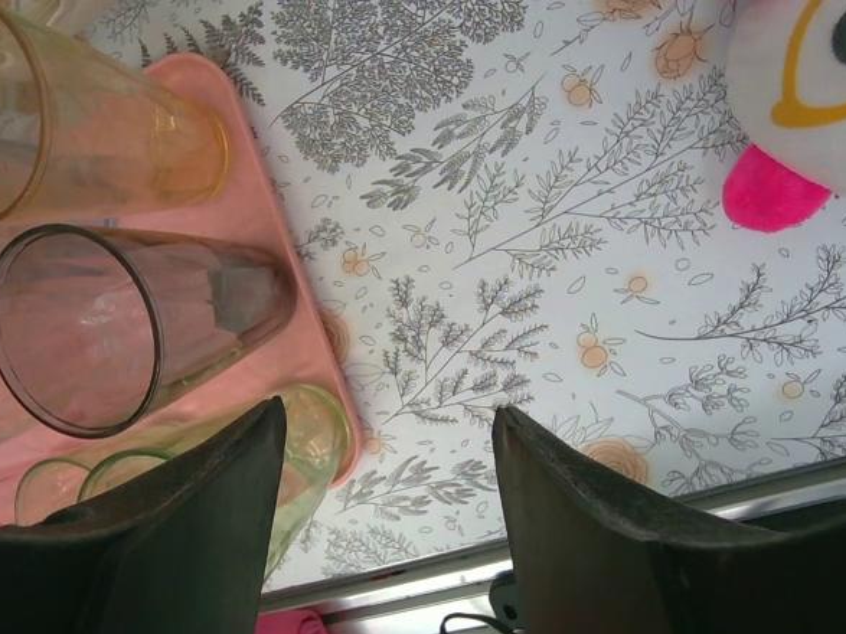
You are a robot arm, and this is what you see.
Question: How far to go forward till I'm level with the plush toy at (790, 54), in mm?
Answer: 126

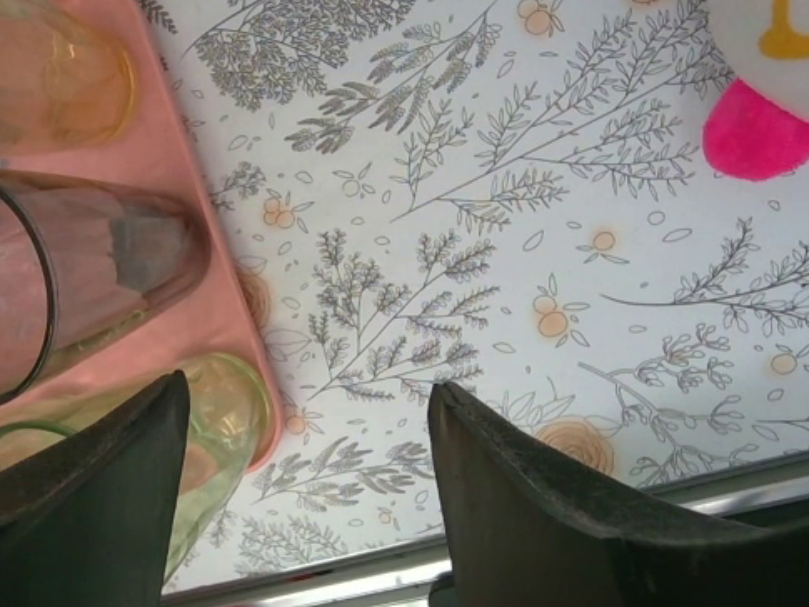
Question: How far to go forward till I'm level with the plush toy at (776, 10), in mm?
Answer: 123

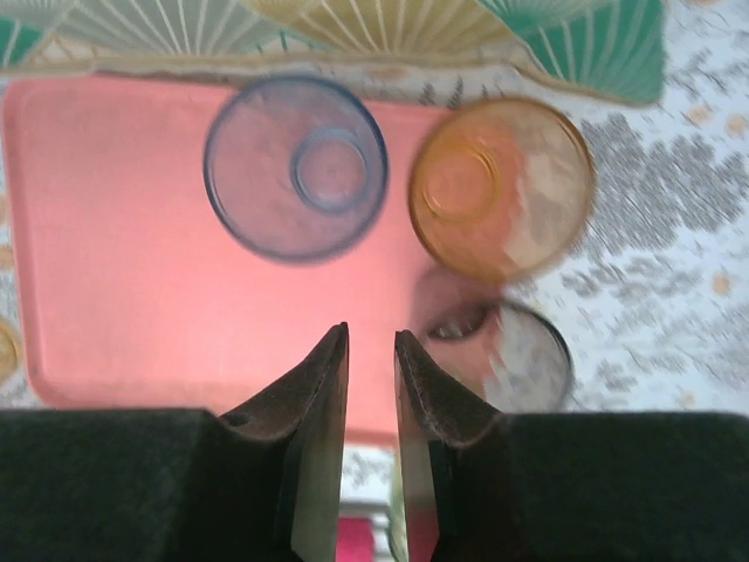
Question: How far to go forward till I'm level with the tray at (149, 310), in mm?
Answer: 137

